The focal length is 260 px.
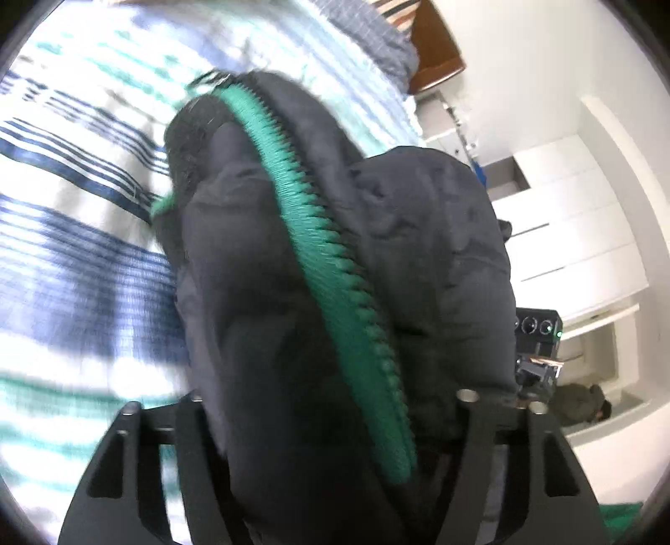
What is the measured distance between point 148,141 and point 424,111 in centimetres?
209.2

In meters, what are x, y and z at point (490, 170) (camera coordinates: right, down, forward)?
(1.789, -1.233, 2.364)

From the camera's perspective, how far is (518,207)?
2.034 m

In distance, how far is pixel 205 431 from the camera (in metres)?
0.064

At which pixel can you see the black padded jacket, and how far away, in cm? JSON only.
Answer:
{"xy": [268, 335], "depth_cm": 7.2}

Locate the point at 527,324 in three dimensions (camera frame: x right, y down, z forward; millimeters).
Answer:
(252, 59, 264)

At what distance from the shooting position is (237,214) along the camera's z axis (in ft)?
0.270

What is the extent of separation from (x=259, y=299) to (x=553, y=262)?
2662 millimetres

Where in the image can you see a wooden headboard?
(435, 55)

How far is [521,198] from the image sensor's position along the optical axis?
202.8cm

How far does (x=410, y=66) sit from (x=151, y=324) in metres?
1.660

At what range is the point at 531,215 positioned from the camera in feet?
6.378

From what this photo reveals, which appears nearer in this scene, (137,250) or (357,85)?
(137,250)

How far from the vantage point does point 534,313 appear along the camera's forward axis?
0.260 m

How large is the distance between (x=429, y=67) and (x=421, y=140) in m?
0.804

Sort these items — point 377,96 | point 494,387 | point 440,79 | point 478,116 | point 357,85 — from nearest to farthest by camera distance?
1. point 494,387
2. point 357,85
3. point 377,96
4. point 440,79
5. point 478,116

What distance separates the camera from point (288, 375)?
68 mm

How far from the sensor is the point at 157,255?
0.106 meters

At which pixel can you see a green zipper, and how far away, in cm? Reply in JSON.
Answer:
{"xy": [335, 268], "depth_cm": 8.1}

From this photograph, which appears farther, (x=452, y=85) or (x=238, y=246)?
(x=452, y=85)
